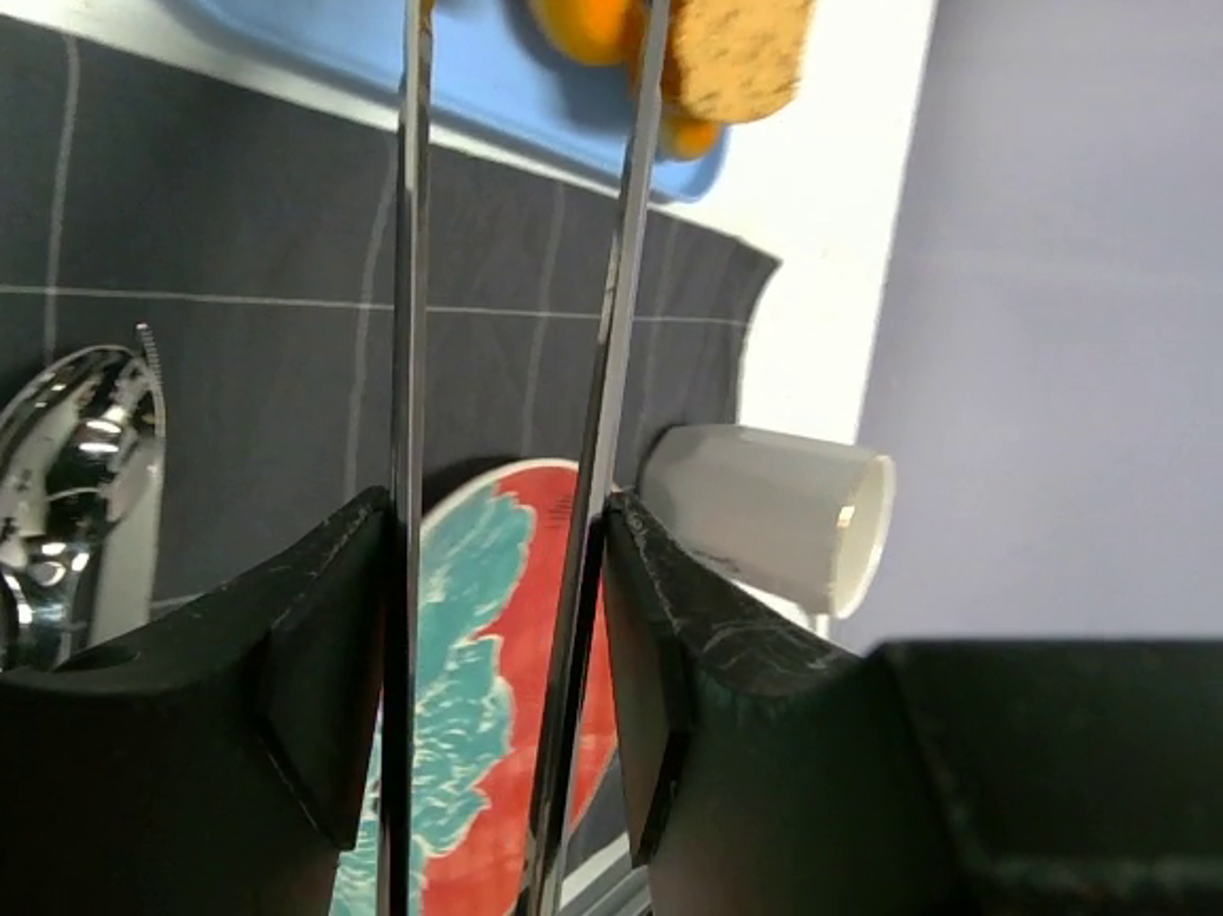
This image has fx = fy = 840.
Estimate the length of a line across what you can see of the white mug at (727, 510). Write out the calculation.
Actual size ~ 13.0 cm
Edge pixels: (641, 495), (885, 539)
Size in the image = sqrt((885 - 641)**2 + (539 - 495)**2) = 248 px
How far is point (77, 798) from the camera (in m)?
0.055
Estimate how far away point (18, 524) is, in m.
0.189
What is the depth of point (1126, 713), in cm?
3.2
